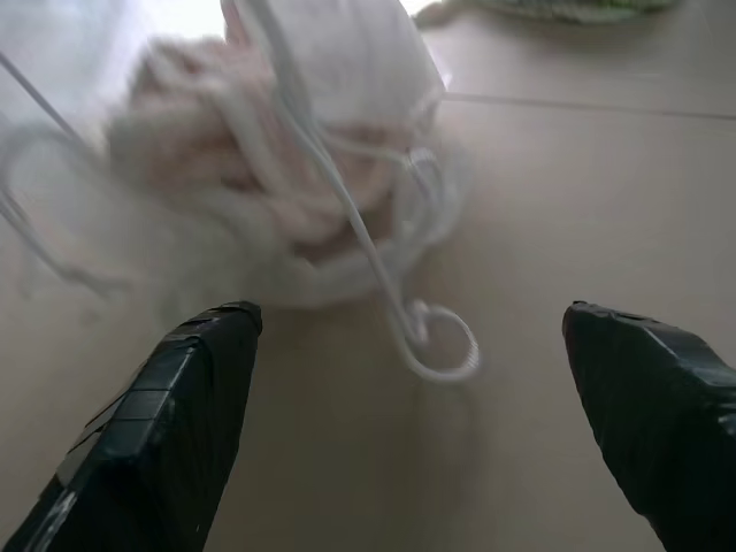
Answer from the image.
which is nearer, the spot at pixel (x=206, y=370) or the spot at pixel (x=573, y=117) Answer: The spot at pixel (x=206, y=370).
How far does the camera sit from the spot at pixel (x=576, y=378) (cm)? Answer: ~9.7 centimetres.
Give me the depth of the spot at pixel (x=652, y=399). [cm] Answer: ~6.8 centimetres.
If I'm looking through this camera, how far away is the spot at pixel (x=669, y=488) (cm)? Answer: ~6.4 centimetres.
